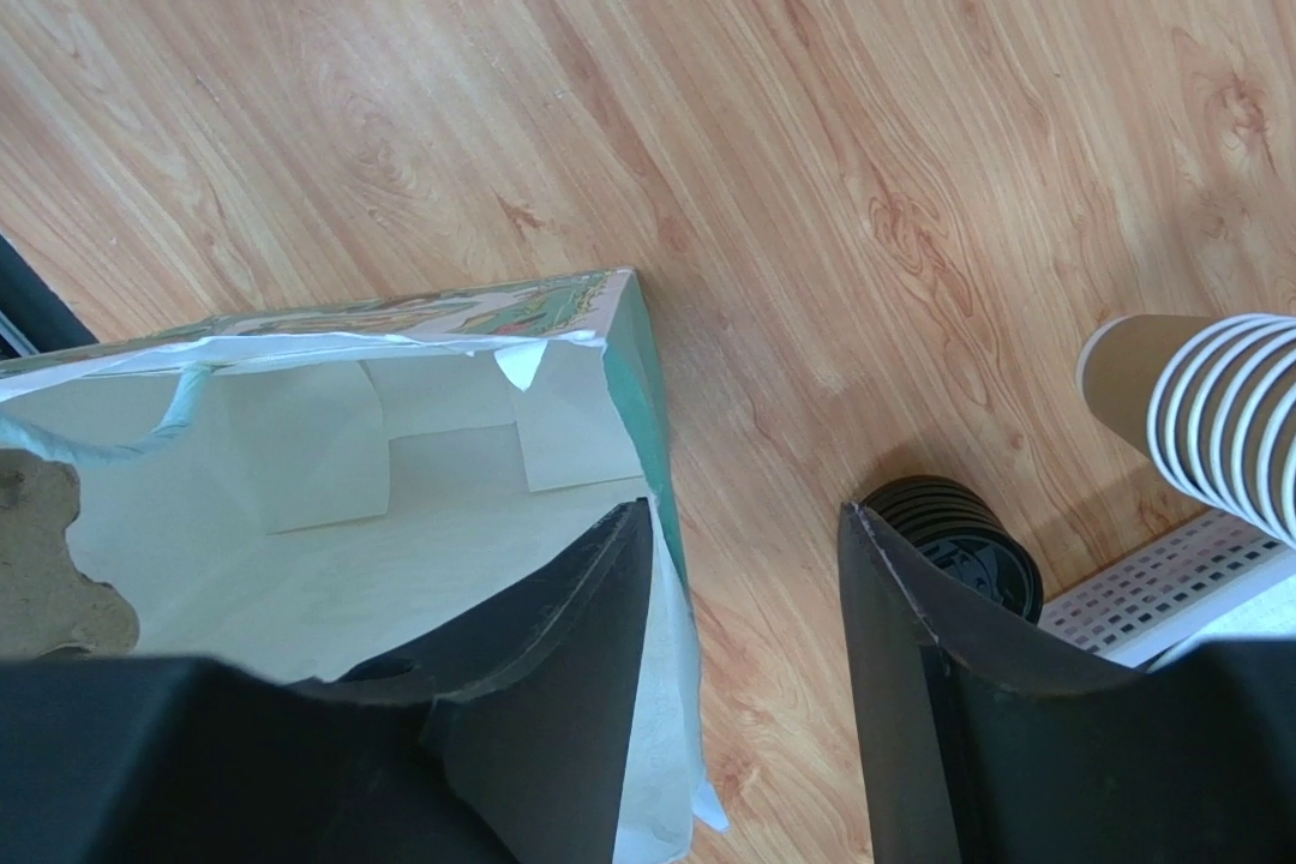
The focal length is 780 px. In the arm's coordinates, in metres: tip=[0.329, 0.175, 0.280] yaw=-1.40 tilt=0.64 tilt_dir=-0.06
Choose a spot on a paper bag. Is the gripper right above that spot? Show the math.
Paper bag: pixel (427, 430)
Where the gripper would land: (664, 331)
Error right in the image ≈ -0.124 m
Error up in the image ≈ -0.047 m
Image right, in the arm's axes = (cos(yaw), sin(yaw)) = (cos(-1.40), sin(-1.40)) = (0.170, -0.985)
Image up, in the arm's axes = (-sin(yaw), cos(yaw)) = (0.985, 0.170)
Move = error right · image right + error up · image up = -0.124 · (0.170, -0.985) + (-0.047) · (0.985, 0.170) = (-0.067, 0.114) m
Target = tip + move = (0.329, 0.175) + (-0.067, 0.114) = (0.262, 0.289) m
Distance to move = √((-0.067)² + 0.114²) = 0.132 m
Lined up (within 0.02 m)? 0.132 ≥ 0.02, so no
